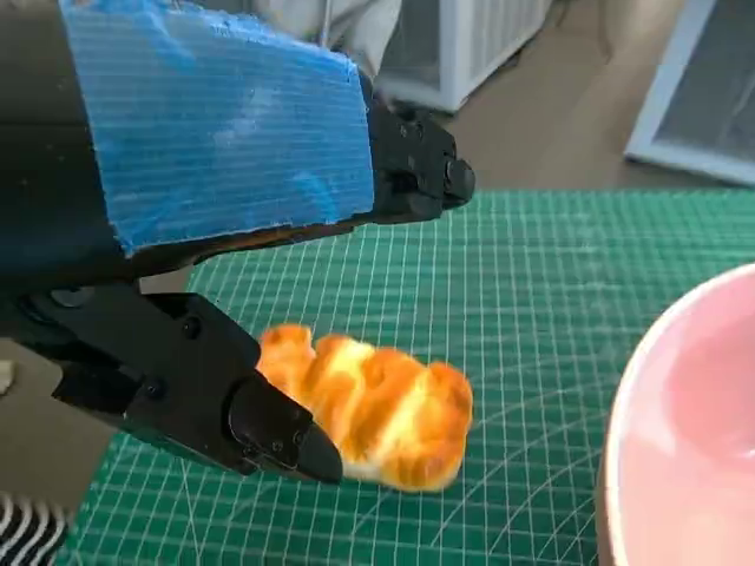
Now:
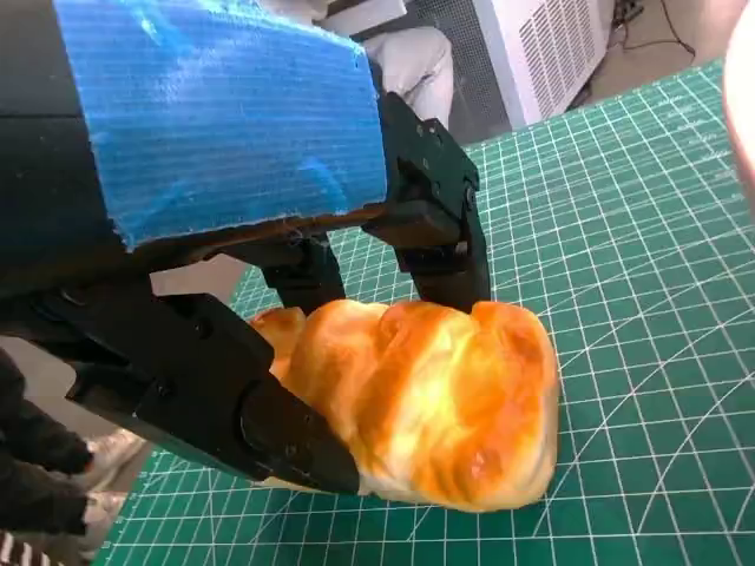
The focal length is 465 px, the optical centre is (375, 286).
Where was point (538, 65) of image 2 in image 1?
[481, 24]
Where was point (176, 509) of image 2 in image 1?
[152, 485]
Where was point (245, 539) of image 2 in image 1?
[222, 521]
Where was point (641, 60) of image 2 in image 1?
[567, 48]
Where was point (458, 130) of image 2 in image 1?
[389, 61]
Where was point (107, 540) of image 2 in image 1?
[85, 503]
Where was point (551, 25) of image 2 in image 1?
out of view
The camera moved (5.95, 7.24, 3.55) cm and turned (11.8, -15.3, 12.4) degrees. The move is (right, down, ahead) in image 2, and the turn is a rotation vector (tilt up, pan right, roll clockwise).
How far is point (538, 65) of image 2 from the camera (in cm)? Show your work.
Match in image 1: (481, 24)
Lens distortion: small
Corrected for the turn = (481, 24) rotated by (-11.8, 15.3, -12.4) degrees = (554, 94)
Parallax in y = 94 − 65 = 29 px
Pixels from centre = 94 − 286 = -192 px
Depth = (focal length × move down − pixels from centre × move ahead) ÷ parallax = (465 × 7.24 − (-192) × 3.55) ÷ 29 = (3366.6 − (-681.6)) ÷ 29 = 4048.2 ÷ 29 = 139.6 cm
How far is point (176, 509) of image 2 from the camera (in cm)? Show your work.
Match in image 1: (152, 485)
Lens distortion: small
Corrected for the turn = (152, 485) rotated by (-11.8, 15.3, -12.4) degrees = (331, 623)
Parallax in x = 331 − 176 = 155 px
Pixels from centre = 331 − 375 = -44 px
Depth = (focal length × move right − pixels from centre × move ahead) ÷ parallax = (465 × 5.95 − (-44) × 3.55) ÷ 155 = (2766.75 − (-156.2)) ÷ 155 = 2922.95 ÷ 155 = 18.9 cm
